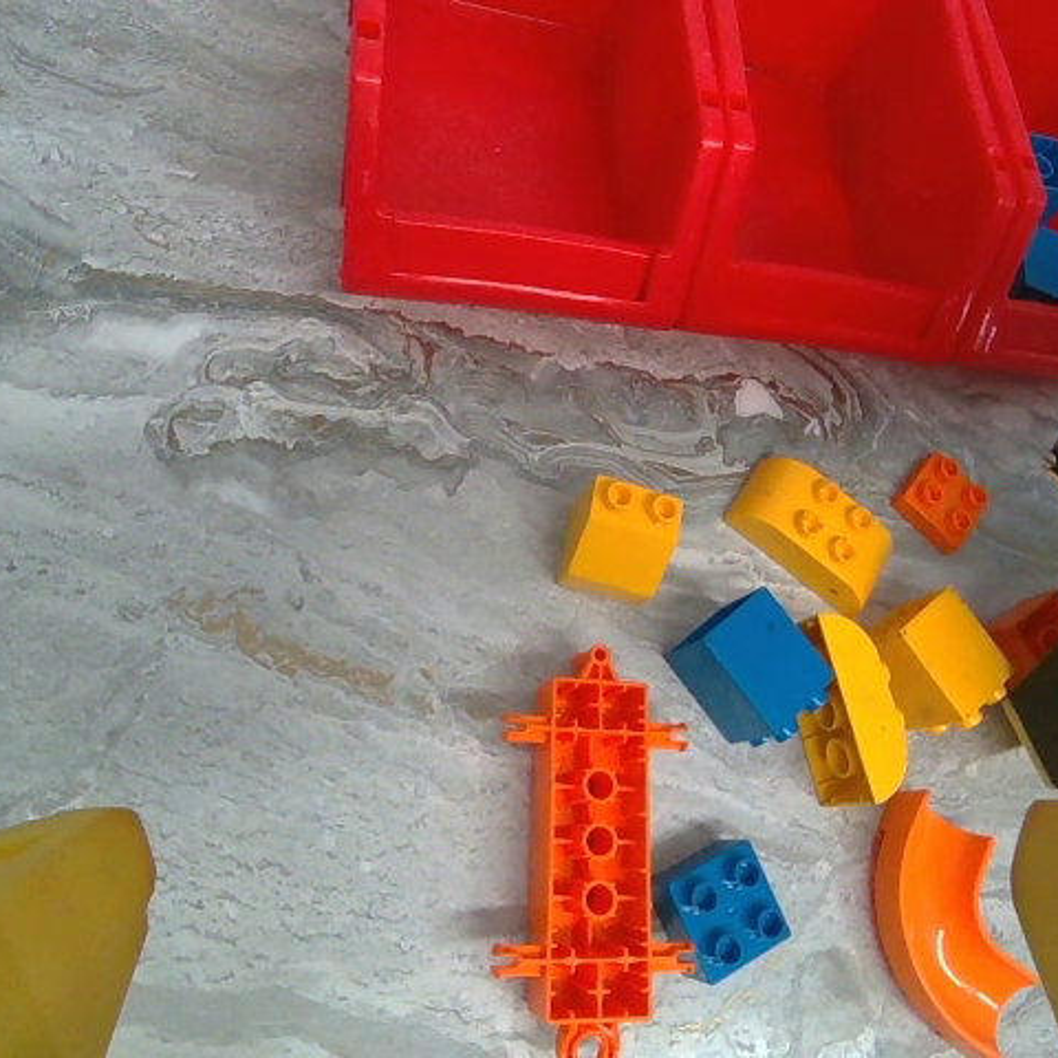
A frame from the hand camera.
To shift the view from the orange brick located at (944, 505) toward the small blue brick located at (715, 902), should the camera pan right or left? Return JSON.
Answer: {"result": "left"}
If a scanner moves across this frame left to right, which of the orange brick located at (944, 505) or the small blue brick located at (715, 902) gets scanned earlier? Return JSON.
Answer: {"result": "the small blue brick"}
